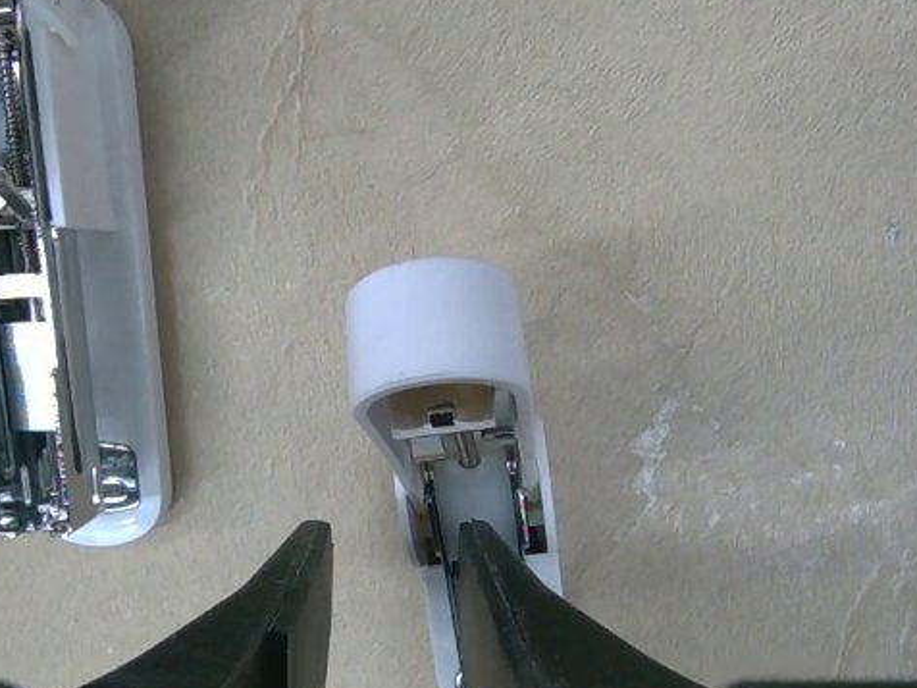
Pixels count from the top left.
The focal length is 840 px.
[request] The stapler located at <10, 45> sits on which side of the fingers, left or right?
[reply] Left.
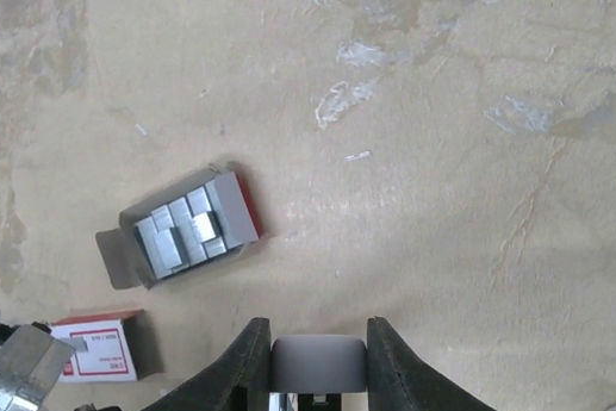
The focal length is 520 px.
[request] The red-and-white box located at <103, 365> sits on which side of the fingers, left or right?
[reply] Left.
